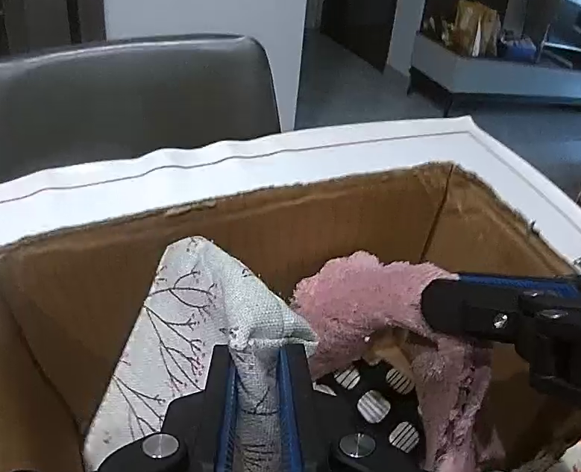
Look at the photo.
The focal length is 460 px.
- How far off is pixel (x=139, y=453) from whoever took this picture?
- It's about 7.8 cm away.
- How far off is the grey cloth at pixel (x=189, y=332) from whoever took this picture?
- It's about 14.5 cm away.
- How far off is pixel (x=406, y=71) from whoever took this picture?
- It's about 257.9 cm away.
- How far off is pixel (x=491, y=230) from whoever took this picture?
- It's about 21.7 cm away.
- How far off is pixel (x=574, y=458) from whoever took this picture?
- It's about 25.8 cm away.
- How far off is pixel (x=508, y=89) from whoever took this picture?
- It's about 232.9 cm away.
